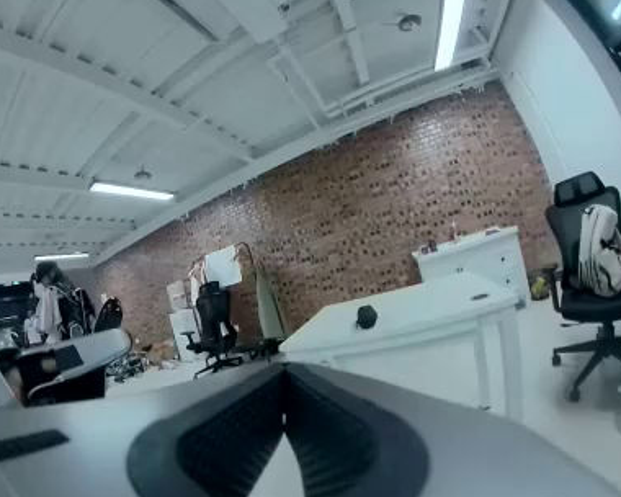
Which one's nearer, the spot at [396, 275] or the table @ [450, 309]? Reply in plain English. Answer: Going with the table @ [450, 309].
Which one's nearer, the case @ [366, 314] or the spot at [244, 332]? Reply in plain English. Answer: Going with the case @ [366, 314].
Which one's nearer, the spot at [278, 234] or the spot at [213, 304]? Reply in plain English. Answer: Going with the spot at [213, 304].
